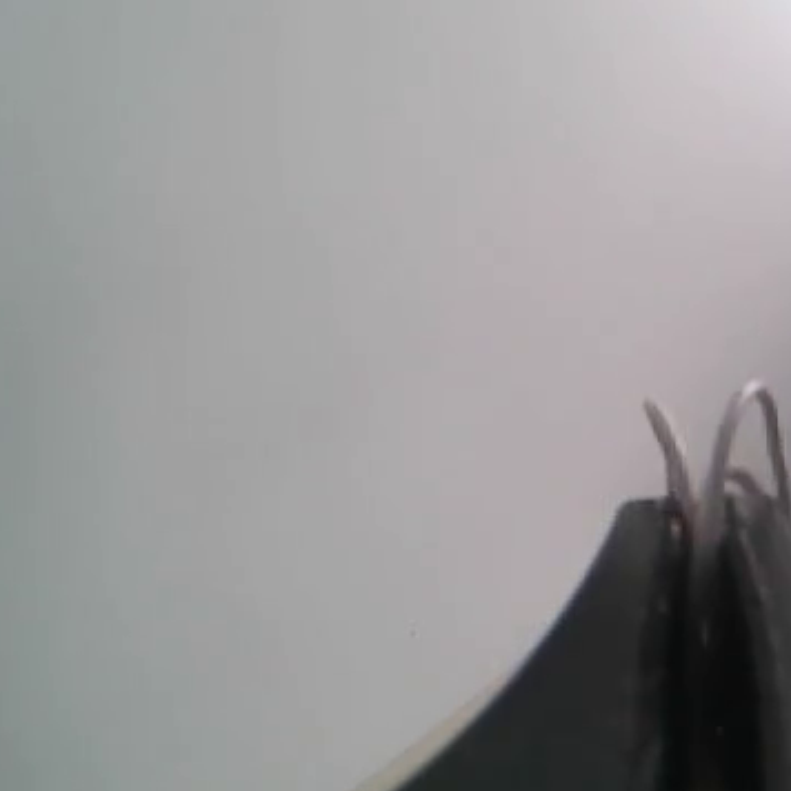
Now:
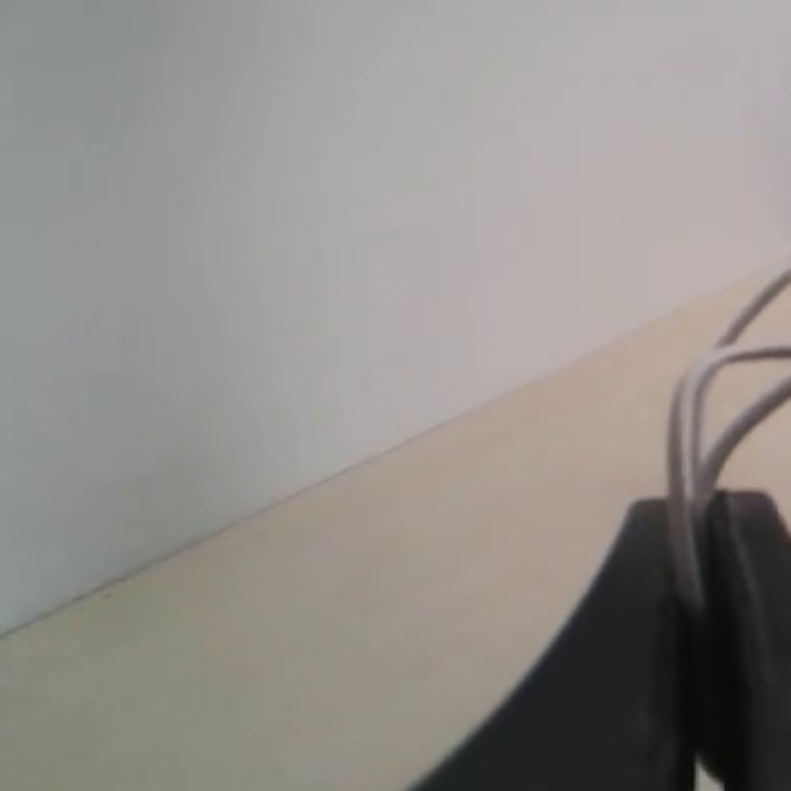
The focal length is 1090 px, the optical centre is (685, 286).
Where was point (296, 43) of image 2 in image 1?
[59, 501]
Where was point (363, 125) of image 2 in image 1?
[138, 565]
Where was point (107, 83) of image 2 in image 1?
out of view
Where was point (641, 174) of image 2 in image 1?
[446, 535]
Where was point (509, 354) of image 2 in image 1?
[324, 760]
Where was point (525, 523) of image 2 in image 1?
out of view
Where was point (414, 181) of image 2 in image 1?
[199, 606]
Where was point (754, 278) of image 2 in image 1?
hidden
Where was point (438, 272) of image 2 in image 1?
[235, 694]
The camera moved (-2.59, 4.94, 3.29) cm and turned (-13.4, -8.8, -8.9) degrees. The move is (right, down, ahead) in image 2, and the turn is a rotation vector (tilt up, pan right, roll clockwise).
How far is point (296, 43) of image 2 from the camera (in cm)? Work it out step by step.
In image 1: (59, 501)
Lens distortion: too large to triangulate
Depth ≈ 51.9 cm
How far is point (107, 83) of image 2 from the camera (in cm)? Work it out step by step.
In image 1: out of view, so can't triangulate
Depth ≈ 46.2 cm
